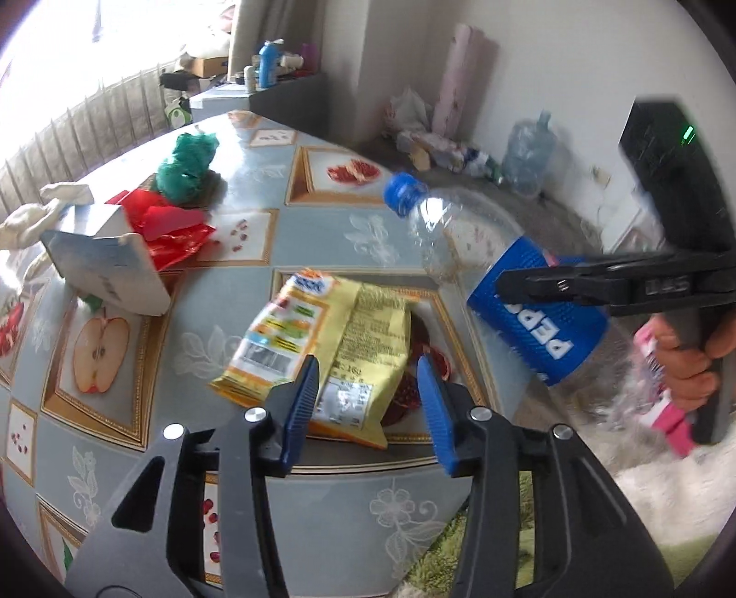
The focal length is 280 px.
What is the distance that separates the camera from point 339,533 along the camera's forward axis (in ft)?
0.303

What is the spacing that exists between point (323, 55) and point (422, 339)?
1578 mm

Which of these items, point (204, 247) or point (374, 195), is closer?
point (204, 247)

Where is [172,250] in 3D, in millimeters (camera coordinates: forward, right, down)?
(171, -148, -32)

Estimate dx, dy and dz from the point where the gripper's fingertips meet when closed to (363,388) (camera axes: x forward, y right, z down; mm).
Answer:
(-4, -3, 10)

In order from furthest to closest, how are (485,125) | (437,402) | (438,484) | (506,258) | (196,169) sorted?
(485,125), (196,169), (506,258), (438,484), (437,402)

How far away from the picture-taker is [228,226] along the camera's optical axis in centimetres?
20.3

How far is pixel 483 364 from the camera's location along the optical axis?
6.06 inches

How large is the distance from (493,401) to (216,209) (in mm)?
256

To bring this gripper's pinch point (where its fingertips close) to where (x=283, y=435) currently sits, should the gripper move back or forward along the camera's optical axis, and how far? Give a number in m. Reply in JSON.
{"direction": "back", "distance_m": 0.063}

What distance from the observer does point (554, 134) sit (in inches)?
44.68

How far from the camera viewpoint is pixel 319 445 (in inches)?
4.67

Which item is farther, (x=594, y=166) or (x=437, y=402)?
(x=594, y=166)

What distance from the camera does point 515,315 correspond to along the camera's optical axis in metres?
0.135

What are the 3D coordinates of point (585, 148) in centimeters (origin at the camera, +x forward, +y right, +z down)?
(105.9, 117.2, -79.4)

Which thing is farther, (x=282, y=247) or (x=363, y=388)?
(x=282, y=247)

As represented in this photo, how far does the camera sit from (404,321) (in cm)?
15.4

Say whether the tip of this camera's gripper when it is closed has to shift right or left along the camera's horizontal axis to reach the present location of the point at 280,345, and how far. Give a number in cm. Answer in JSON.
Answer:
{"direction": "left", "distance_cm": 4.5}

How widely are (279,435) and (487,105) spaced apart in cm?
179.7

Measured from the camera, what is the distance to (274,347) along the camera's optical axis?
0.131 metres

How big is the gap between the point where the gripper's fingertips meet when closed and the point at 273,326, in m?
0.053

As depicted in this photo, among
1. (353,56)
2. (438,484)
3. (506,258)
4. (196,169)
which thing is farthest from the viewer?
(353,56)

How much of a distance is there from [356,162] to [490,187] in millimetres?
1210

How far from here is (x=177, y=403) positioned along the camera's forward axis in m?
0.118

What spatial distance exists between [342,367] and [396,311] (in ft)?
0.147

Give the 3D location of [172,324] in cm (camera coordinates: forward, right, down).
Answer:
(14.6, -12.6, 1.9)

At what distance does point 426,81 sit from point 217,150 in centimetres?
163.5
